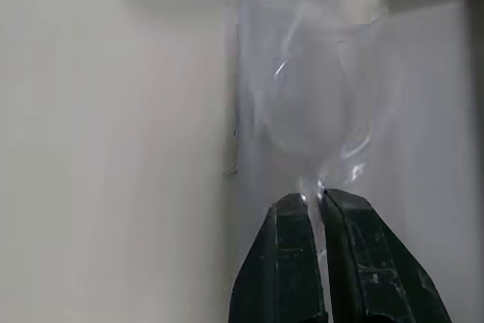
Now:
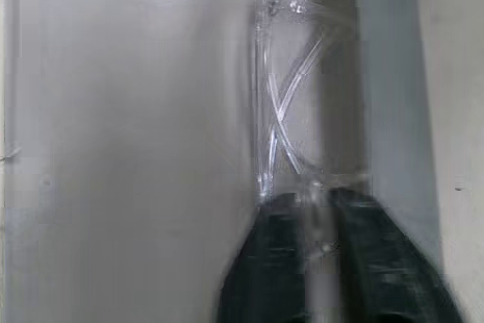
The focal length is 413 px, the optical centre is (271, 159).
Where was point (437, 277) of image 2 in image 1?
on the gripper
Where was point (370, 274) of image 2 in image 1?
on the gripper
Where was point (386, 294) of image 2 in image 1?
on the gripper
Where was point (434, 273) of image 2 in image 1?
on the gripper
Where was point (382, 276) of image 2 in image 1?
on the gripper
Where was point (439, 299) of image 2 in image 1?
on the gripper
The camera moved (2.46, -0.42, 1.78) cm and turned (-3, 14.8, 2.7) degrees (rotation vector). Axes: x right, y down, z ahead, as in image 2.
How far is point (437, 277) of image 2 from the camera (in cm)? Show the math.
Same point in image 1: it moves with the camera, so can't triangulate
Depth ≈ 6.7 cm
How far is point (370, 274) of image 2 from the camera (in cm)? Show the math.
Same point in image 1: it moves with the camera, so can't triangulate
Depth ≈ 6.7 cm
